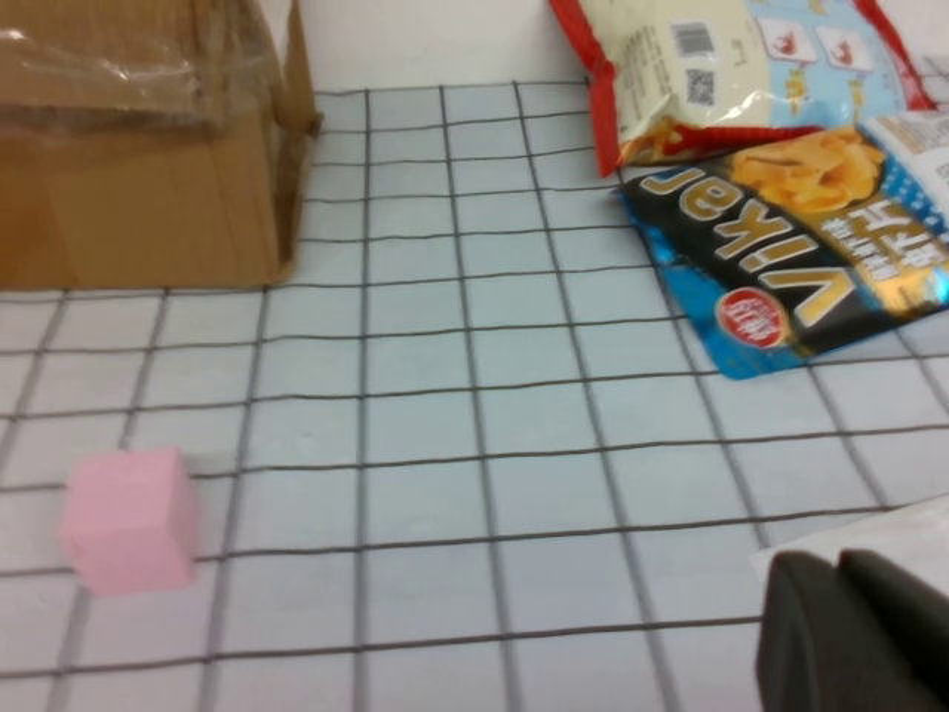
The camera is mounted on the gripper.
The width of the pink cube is 1.9 inches.
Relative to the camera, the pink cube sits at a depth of 11.9 inches.
